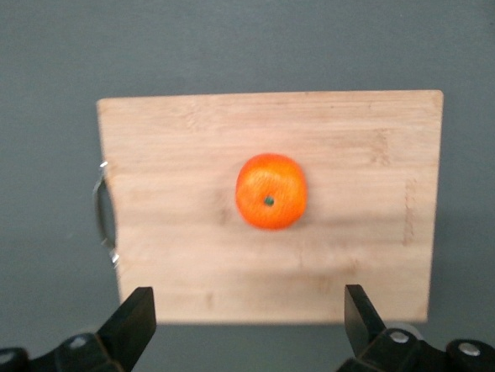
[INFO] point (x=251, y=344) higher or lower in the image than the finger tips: lower
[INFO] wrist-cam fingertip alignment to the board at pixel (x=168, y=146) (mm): left by 91, up by 84
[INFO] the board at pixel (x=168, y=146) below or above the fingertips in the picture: above
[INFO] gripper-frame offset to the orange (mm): right by 10, up by 46, forward by 108
